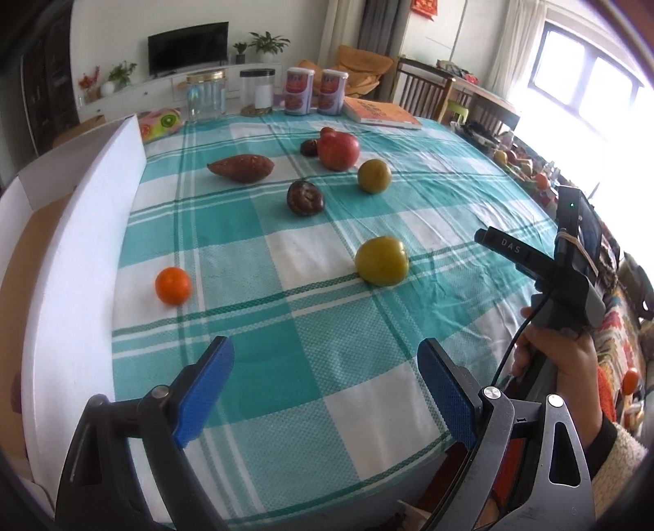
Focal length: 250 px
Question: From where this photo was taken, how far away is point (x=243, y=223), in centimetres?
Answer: 27.3 cm.

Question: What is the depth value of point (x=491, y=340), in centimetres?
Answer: 22.2 cm.

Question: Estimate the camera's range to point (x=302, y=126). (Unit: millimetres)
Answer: 482 mm.

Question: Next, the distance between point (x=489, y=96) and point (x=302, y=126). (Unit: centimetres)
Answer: 227.0 cm.

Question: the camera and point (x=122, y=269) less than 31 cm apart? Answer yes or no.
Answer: Yes.

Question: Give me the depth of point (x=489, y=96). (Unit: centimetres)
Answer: 151.2 cm.

